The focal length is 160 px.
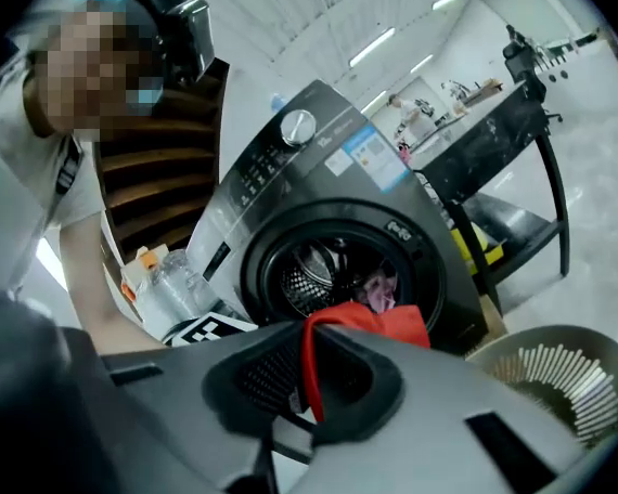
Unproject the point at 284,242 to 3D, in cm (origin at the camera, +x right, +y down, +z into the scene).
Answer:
(-5.1, -1.0, 34.0)

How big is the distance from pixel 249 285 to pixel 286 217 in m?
0.21

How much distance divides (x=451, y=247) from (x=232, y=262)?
19.21 inches

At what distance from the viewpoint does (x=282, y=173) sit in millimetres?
280

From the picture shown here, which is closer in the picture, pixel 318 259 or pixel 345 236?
pixel 345 236

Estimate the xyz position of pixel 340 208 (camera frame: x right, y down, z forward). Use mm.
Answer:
(58, -70, 287)

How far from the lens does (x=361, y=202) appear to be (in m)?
0.27

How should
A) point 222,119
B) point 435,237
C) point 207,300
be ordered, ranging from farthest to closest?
point 222,119
point 207,300
point 435,237

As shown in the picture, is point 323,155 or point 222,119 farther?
point 222,119

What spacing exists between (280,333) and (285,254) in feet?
0.88

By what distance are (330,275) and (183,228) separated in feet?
5.73

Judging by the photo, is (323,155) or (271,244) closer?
(323,155)

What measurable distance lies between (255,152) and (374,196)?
0.24m

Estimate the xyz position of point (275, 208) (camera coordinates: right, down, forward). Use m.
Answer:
(-0.064, -0.074, 0.304)

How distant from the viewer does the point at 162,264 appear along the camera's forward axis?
2.381 ft

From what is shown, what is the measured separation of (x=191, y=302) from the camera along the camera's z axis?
74.2 cm

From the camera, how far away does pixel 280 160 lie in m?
0.27

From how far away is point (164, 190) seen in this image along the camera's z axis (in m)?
1.17

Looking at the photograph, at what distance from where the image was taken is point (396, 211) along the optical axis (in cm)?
26.2

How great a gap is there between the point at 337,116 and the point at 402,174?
153 mm

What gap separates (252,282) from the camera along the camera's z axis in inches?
15.59

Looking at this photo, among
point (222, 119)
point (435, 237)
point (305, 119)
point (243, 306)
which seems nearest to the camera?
point (305, 119)

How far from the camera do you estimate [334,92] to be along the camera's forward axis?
0.736 ft
